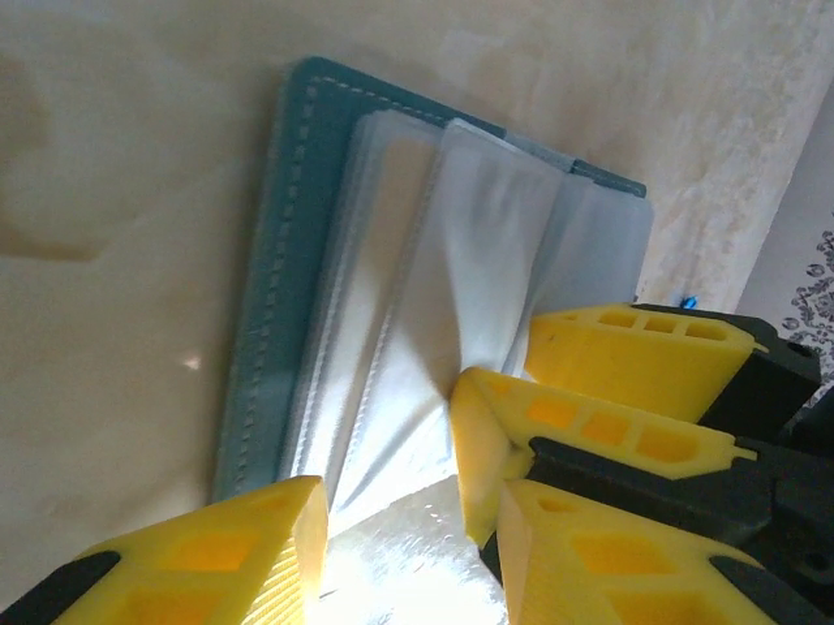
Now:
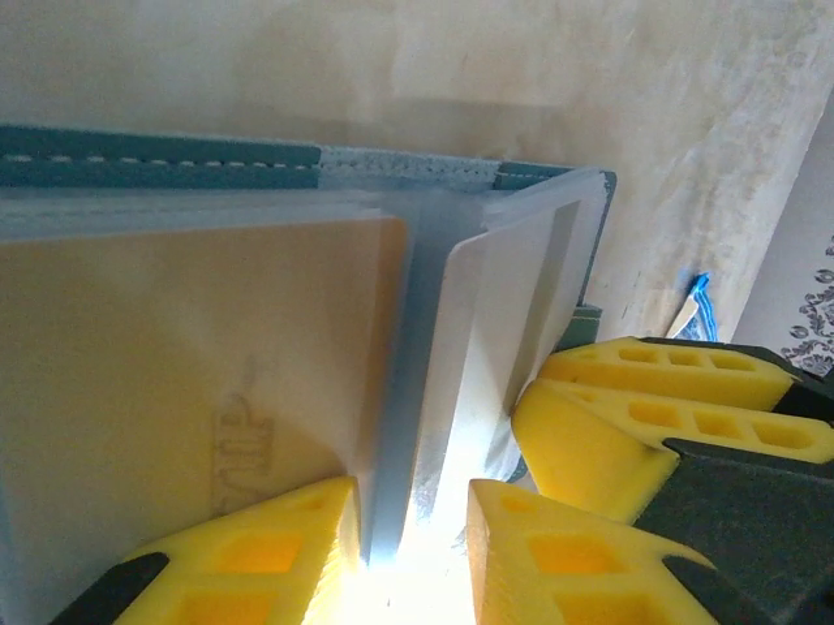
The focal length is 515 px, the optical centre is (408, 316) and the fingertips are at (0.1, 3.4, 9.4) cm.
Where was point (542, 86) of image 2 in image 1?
[605, 118]
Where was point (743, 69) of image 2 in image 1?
[729, 134]
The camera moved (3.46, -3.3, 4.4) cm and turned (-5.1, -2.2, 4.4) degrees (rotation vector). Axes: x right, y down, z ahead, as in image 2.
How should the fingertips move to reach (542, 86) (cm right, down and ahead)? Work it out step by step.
Match in image 1: (605, 118)
Lens distortion: small
Corrected for the turn = (605, 118) rotated by (5.1, 2.2, -4.4) degrees = (618, 43)
Shift in x = 618 - 542 = 76 px
Pixels from centre = 618 - 408 = 210 px
Depth = (focal length * move right - pixels from centre * move ahead) / shift = (515 * 3.46 - 210 * 4.4) / 76 = (1781.9 - 924) / 76 = 857.9 / 76 = 11.3 cm
Right of the camera = (x - centre x) * depth / focal length = (542 - 408) * 11.3 / 515 = 2.9 cm
Down from the camera = (y - centre y) * depth / focal length = (86 - 316) * 11.3 / 515 = -5.0 cm
Offset = (right, down, depth) - fingertips = (2.9, -5.0, 11.3) - (0.1, 3.4, 9.4) = (2.8, -8.4, 1.9) cm
Between the fingers? no
